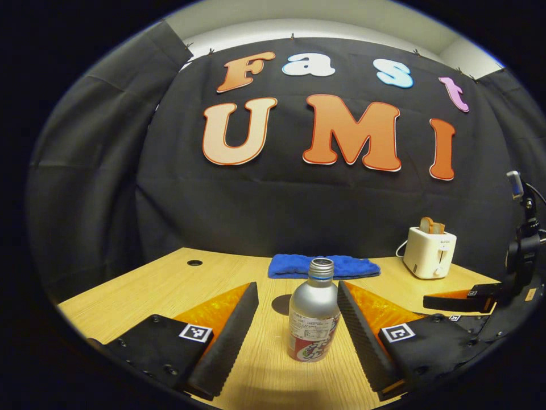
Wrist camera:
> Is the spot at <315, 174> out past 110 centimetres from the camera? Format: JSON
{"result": false}
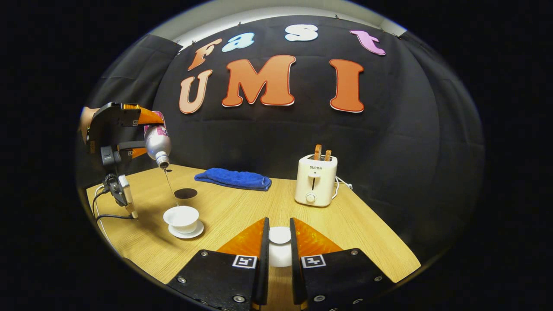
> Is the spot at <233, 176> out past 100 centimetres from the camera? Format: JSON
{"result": false}
